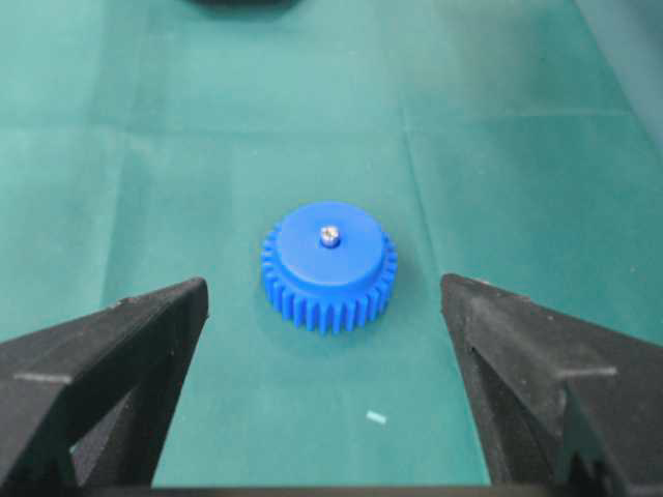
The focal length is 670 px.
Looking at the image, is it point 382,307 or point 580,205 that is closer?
point 382,307

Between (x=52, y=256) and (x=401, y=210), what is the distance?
248 millimetres

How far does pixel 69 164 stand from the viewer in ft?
1.67

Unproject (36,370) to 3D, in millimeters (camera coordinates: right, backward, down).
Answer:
(-38, -89, 15)

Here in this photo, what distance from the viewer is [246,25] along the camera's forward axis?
24.70 inches

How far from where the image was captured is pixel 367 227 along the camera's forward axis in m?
0.44

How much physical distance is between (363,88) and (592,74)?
21.2 cm

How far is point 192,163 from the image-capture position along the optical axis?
0.52 meters

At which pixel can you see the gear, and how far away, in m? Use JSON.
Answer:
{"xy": [330, 265], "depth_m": 0.422}

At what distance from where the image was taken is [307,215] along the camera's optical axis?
44.5 cm

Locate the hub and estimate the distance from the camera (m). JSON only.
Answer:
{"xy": [330, 236], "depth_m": 0.430}

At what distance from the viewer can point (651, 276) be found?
1.558 ft

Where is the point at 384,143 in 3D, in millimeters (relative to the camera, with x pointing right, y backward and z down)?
(46, -542, -92)

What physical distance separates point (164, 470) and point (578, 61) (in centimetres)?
50.4

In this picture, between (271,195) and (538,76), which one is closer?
(271,195)

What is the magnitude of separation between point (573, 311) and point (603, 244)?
0.07 m

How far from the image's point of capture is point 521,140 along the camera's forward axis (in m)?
0.55

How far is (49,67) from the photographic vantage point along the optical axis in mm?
577
